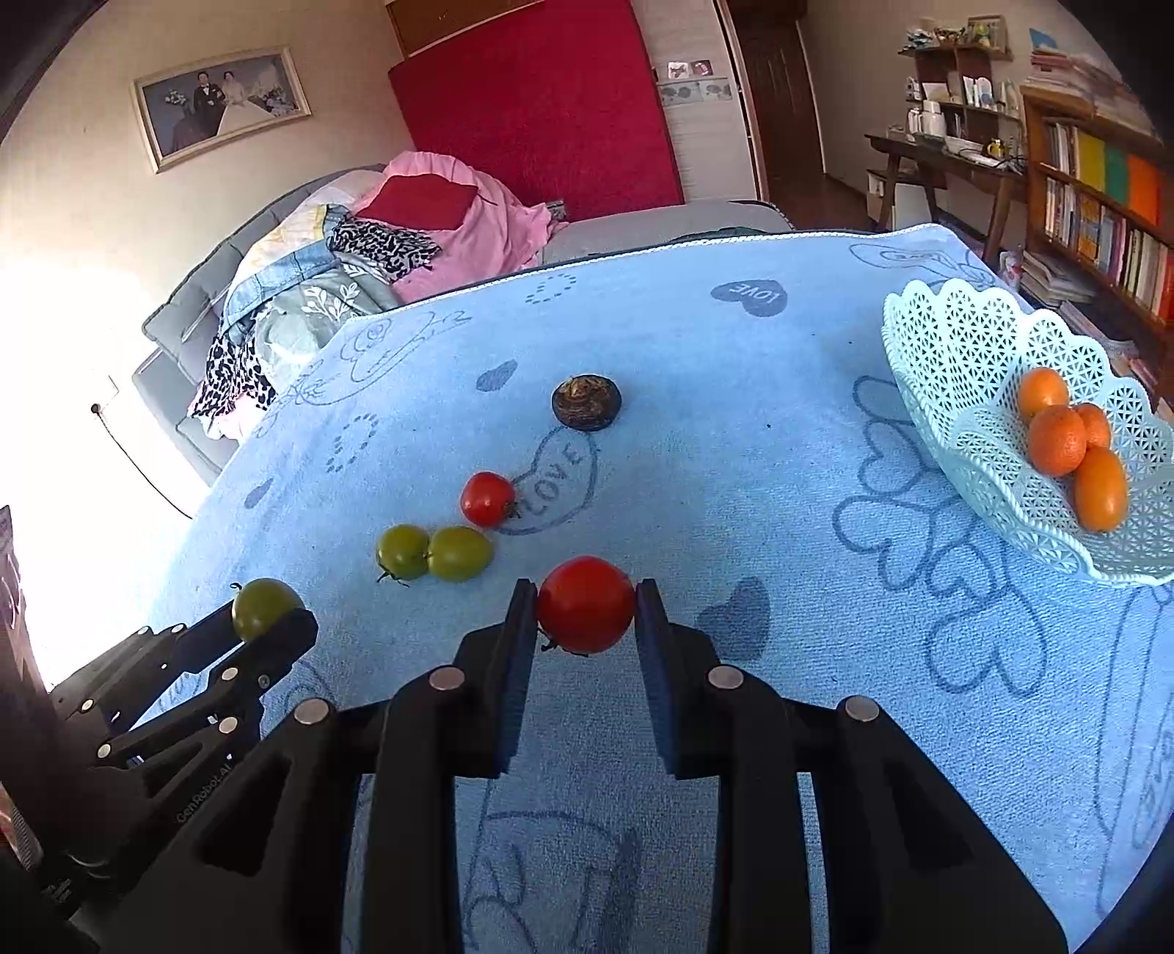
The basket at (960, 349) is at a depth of nineteen centimetres.
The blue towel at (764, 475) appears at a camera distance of twenty-one centimetres.
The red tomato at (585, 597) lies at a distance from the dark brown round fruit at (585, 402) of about sixteen centimetres.
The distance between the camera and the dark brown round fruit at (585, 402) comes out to twenty-six centimetres.
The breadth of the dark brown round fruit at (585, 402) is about four centimetres.
